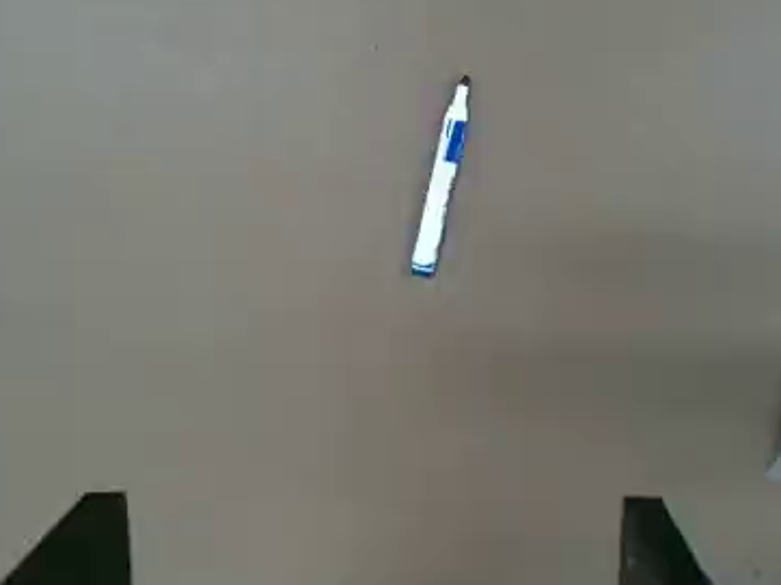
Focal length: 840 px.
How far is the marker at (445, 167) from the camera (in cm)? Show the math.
Physical span ≈ 13.6 cm
Opposite edges: (421, 276), (466, 76)
Apparent span = √((466 − 421)² + (276 − 76)²) = 205 px
Distance = focal length × physical span / apparent span = 840 × 13.6 / 205 = 55.7 cm
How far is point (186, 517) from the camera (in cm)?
58.8
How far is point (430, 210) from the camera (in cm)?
55.9
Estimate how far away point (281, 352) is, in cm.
57.7
